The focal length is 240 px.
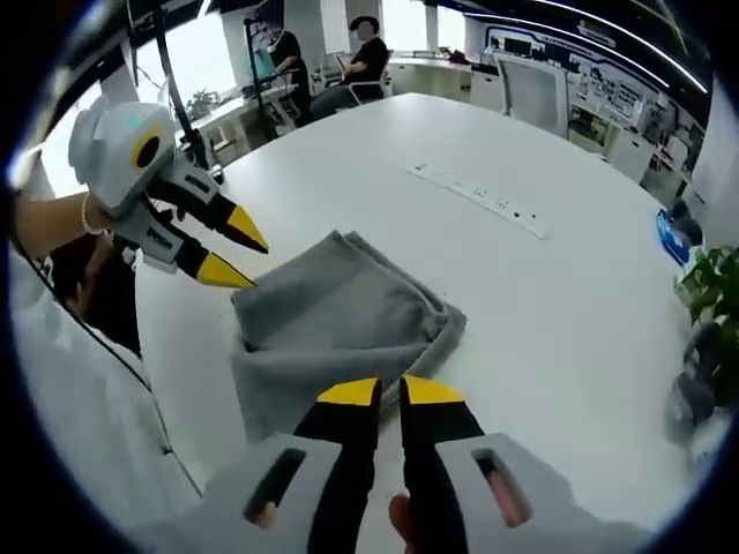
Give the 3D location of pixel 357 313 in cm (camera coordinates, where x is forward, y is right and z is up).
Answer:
(22.7, -2.3, -4.1)

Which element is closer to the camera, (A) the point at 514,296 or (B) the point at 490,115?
(A) the point at 514,296

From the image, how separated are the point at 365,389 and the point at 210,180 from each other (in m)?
0.203

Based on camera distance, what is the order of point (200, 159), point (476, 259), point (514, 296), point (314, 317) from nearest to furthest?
point (314, 317), point (514, 296), point (476, 259), point (200, 159)

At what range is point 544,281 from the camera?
26.0 cm

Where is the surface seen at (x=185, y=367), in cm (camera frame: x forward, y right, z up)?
(21.6, -25.0, -12.5)

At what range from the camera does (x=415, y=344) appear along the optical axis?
0.624 feet

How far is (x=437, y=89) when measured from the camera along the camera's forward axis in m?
2.632

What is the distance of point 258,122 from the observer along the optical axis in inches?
84.08

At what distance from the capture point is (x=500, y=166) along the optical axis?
43.1cm

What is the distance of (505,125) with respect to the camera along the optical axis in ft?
1.997

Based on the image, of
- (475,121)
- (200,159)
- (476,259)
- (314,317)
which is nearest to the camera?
(314,317)

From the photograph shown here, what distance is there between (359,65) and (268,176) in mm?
1911

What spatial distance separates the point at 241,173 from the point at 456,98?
3742mm

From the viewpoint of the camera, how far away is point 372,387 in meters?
0.095

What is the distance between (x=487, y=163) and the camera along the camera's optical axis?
1.440 ft

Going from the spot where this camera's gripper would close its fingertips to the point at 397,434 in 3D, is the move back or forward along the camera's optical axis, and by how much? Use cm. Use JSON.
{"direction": "forward", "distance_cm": 4.9}

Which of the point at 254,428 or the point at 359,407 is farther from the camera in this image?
the point at 254,428

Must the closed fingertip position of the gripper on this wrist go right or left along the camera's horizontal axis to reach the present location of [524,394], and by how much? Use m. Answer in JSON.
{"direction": "right", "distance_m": 0.127}

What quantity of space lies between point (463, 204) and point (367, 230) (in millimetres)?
155

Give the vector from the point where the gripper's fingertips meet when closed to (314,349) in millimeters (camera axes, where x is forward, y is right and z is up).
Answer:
(79, -72, -16)

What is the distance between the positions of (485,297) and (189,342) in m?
0.376

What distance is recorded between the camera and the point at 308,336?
0.705 ft

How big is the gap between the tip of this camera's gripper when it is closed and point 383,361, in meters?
0.062

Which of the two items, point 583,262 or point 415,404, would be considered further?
point 583,262

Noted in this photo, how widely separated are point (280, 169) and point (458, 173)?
1.259 ft

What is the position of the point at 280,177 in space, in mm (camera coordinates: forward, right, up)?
(461, -216, 196)
